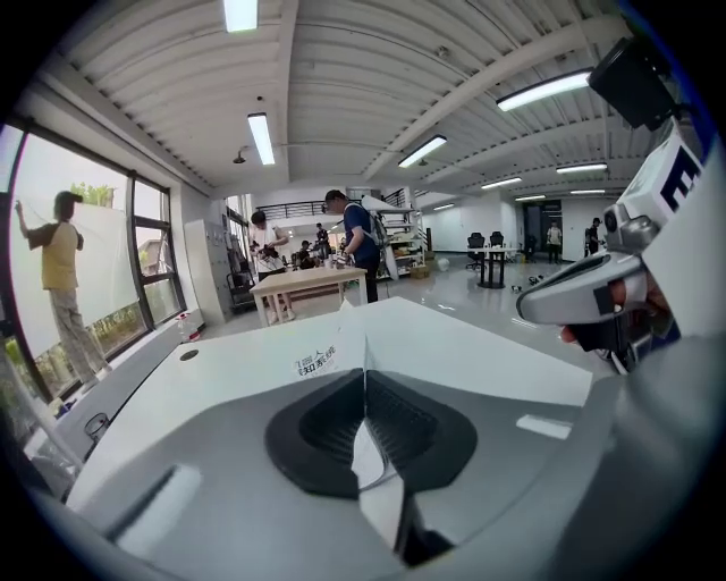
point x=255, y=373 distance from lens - 0.28 m
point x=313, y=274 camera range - 1.70 m
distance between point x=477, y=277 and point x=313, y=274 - 4.00 m
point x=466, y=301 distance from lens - 2.53 m
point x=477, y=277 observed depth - 3.85 m
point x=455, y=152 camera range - 2.91 m
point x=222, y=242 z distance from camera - 2.91 m
